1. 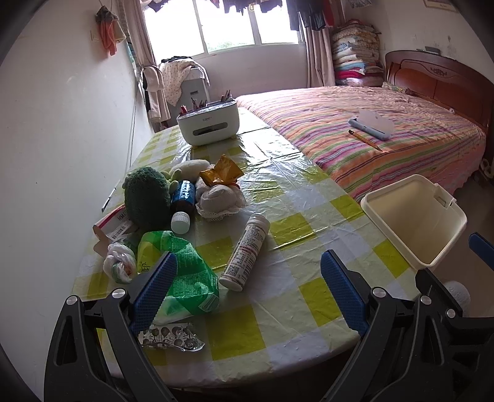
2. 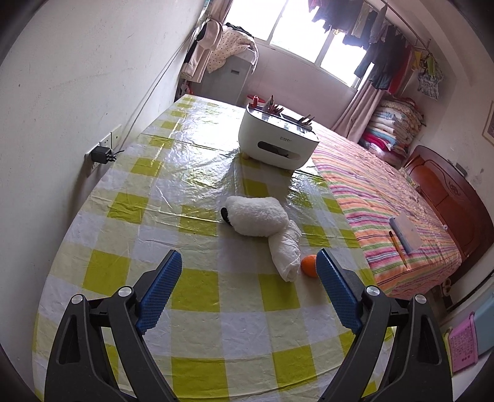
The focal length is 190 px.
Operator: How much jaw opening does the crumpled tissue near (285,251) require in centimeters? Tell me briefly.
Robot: The crumpled tissue near (285,251): about 4.5 cm.
